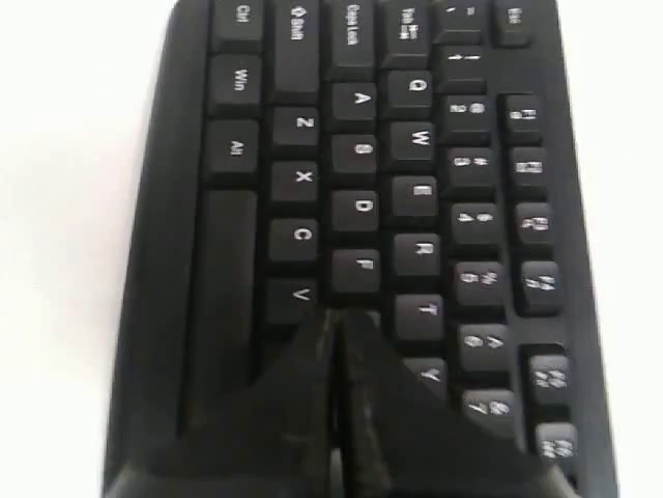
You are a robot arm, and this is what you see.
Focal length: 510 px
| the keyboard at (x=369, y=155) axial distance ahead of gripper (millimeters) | 61 |
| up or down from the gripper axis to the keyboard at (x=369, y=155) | up |
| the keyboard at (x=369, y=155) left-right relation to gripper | right |
